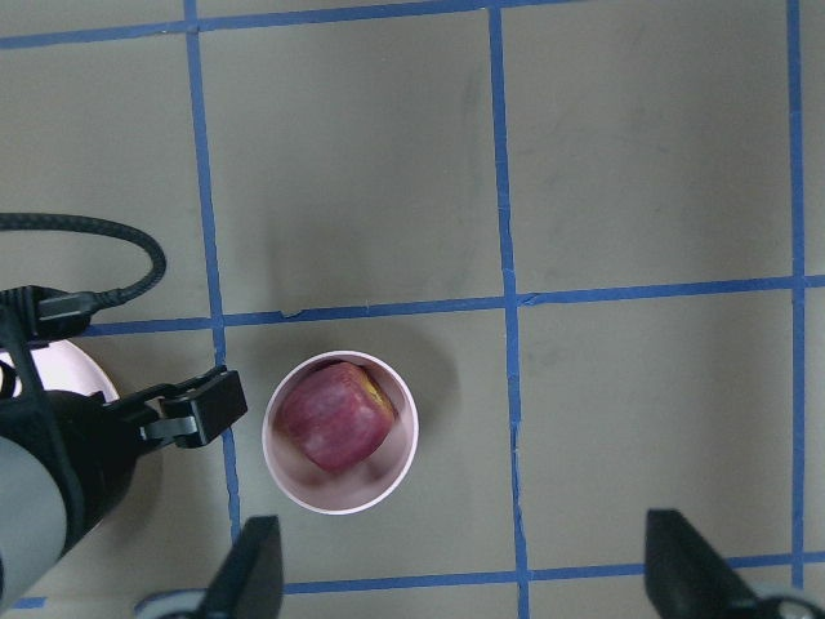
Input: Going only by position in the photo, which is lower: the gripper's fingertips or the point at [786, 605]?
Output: the point at [786, 605]
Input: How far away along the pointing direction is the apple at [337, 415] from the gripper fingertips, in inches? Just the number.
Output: 10.6
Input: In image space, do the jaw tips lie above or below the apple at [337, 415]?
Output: below
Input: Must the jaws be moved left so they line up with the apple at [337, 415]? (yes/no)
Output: yes
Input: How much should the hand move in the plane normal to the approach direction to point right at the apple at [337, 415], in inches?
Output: left: 2.8 / down: 1.8
